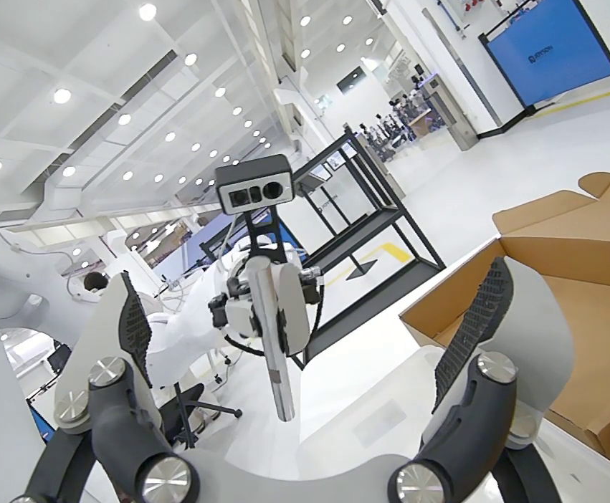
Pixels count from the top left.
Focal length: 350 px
the rod at (275, 357) distance to camera:
0.23 m.
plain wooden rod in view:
NO.
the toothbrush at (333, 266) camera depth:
Toothbrush not visible.
